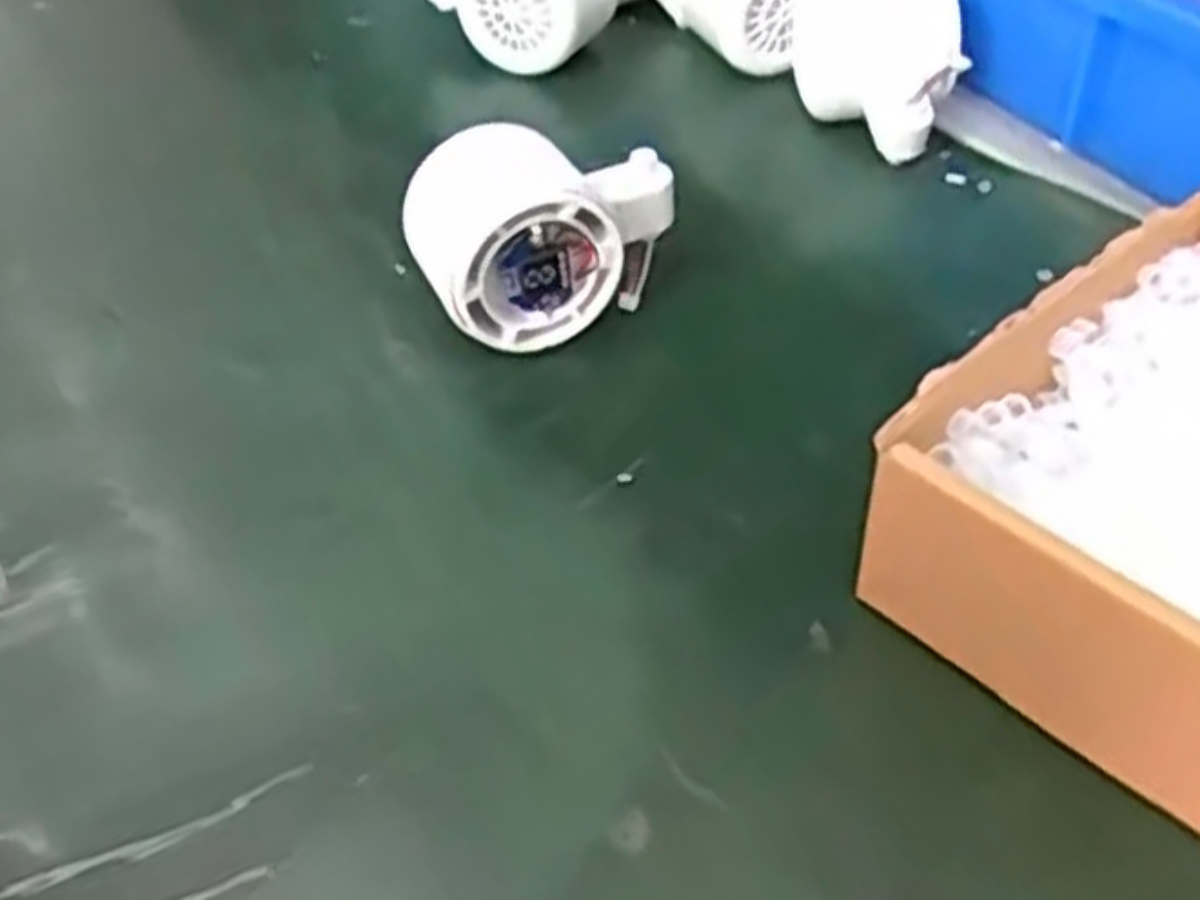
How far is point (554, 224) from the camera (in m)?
0.40
